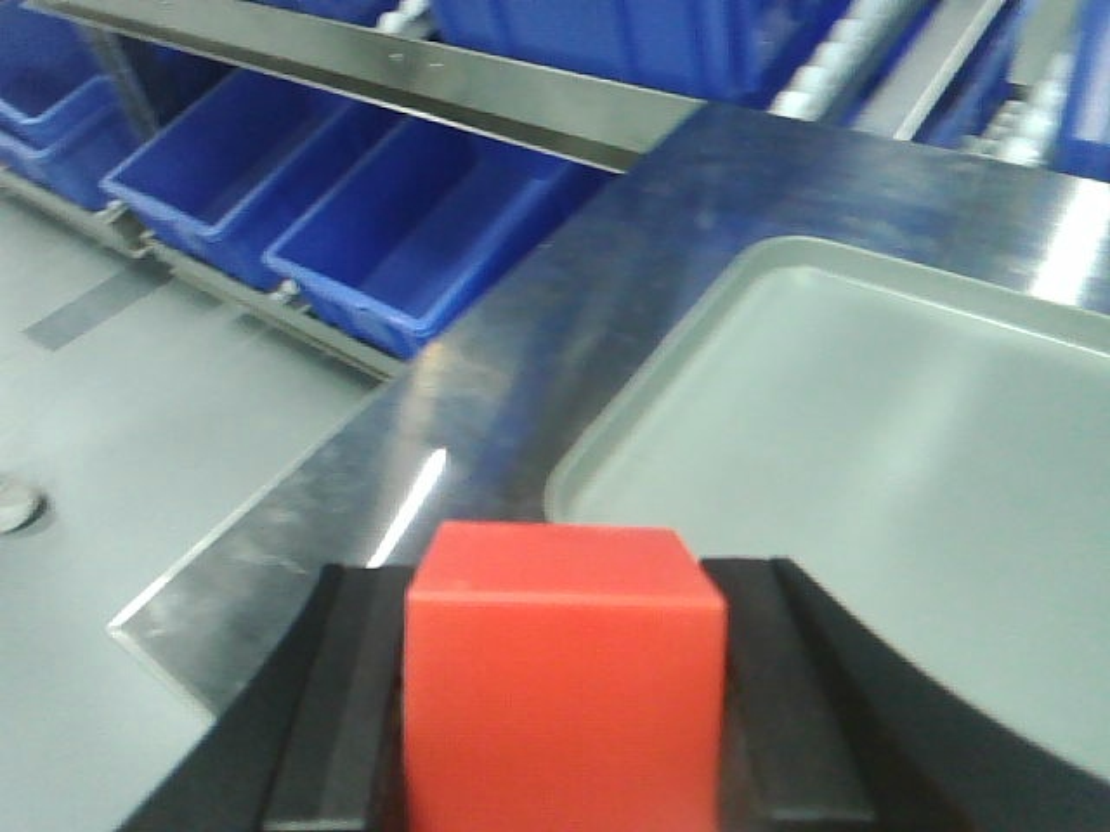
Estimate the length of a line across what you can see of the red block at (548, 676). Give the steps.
True size ≈ 3.3 cm
Endpoints: (403, 676), (725, 676)
Apparent size = 725 - 403 = 322 px
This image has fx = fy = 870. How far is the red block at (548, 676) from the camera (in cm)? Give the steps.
Depth = focal length · true size / apparent size = 870 · 3.3 / 322 = 8.9 cm
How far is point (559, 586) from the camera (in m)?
0.089
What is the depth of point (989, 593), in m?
0.329
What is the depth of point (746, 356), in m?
0.441
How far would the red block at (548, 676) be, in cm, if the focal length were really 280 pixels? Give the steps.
Depth = focal length · true size / apparent size = 280 · 3.3 / 322 = 2.9 cm
